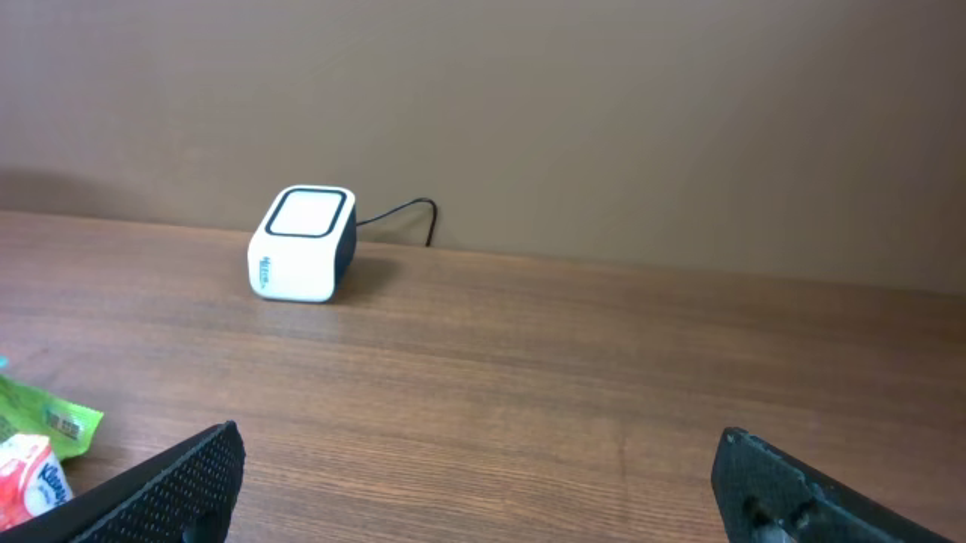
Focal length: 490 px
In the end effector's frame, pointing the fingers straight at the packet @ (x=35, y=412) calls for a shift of 28.8cm to the left and 14.3cm down.
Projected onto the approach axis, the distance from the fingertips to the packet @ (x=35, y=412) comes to 17.3cm.
